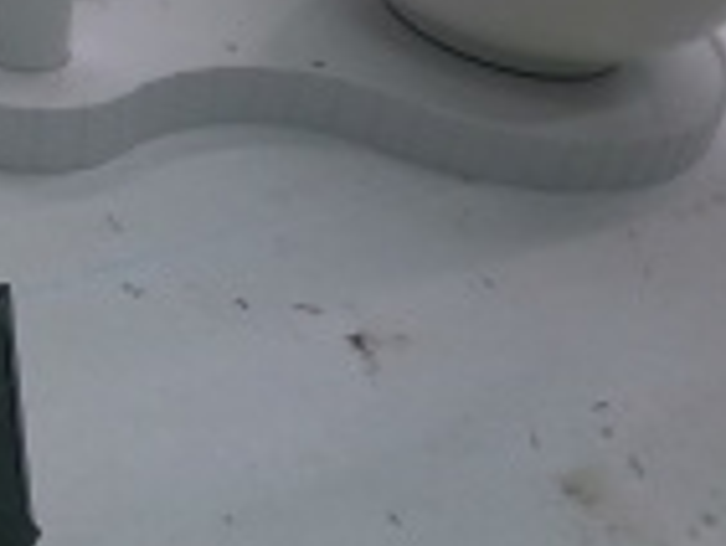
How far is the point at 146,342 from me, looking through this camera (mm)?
210 mm
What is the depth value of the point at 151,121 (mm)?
262 mm
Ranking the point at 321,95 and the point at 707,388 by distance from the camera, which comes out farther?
The point at 321,95
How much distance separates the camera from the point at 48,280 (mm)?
217 mm
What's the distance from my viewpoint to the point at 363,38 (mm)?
301 mm
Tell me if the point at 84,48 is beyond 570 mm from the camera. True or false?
False
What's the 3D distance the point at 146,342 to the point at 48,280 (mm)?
24 mm
